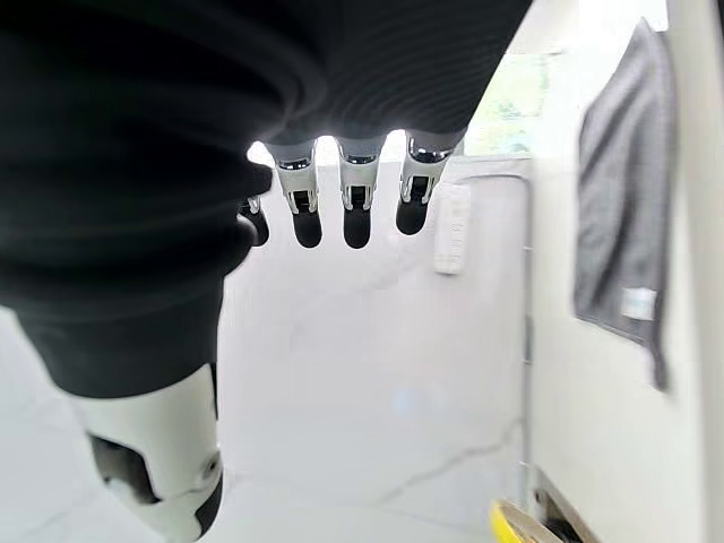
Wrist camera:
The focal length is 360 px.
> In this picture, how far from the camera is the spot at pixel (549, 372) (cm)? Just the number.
66.5
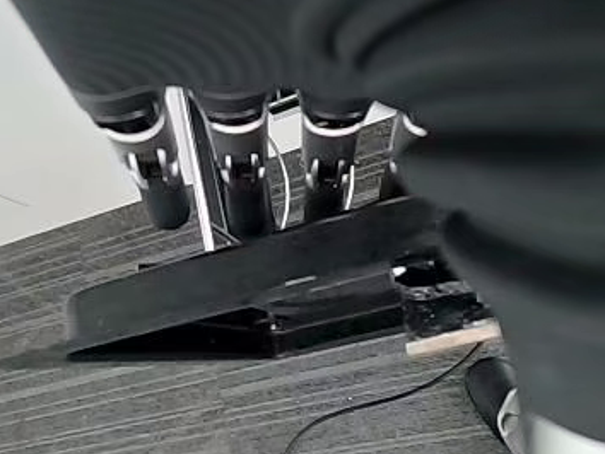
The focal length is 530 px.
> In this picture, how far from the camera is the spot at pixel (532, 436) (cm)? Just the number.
7.1
